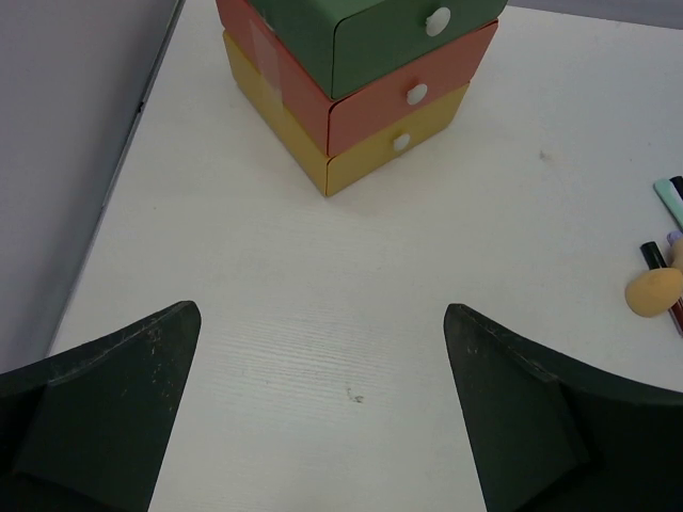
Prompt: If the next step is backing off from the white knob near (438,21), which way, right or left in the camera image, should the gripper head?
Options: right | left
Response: left

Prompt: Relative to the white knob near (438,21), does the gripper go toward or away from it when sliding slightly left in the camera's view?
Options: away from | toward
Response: away from

